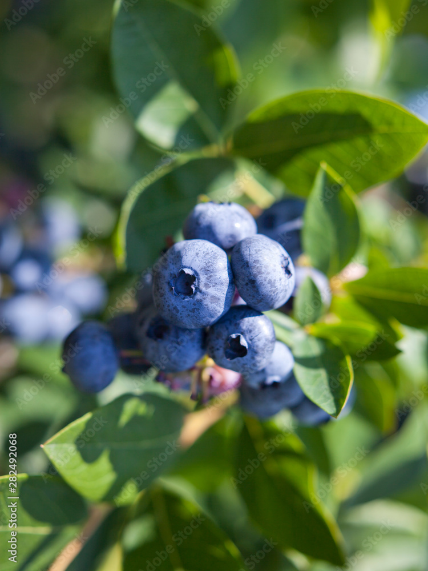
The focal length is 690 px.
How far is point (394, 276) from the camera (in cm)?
13.3
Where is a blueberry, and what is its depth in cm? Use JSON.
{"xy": [193, 284], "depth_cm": 11.2}
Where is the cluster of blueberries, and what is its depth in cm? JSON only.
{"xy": [211, 313], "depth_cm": 11.3}
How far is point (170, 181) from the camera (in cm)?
14.5
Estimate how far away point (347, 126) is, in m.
0.134
